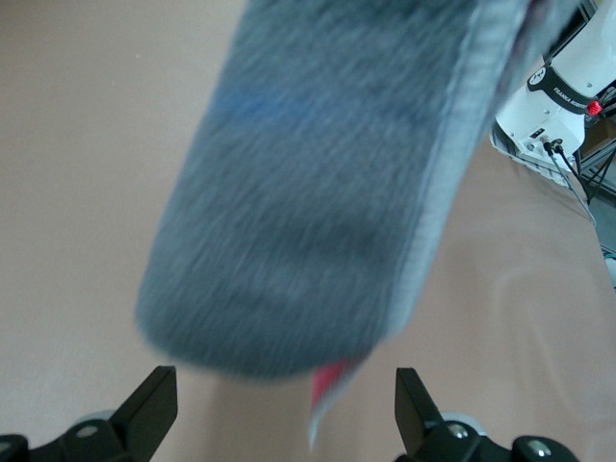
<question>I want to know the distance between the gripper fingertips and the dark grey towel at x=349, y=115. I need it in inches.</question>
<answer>4.4 inches</answer>
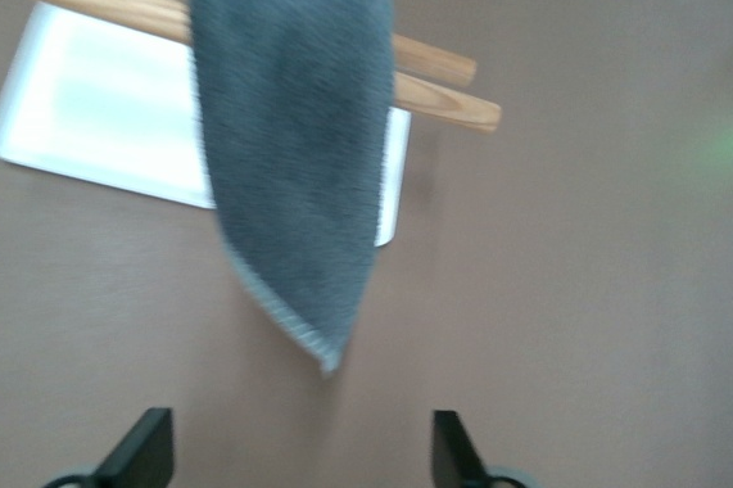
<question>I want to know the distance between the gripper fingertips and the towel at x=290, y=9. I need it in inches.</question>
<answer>5.5 inches</answer>
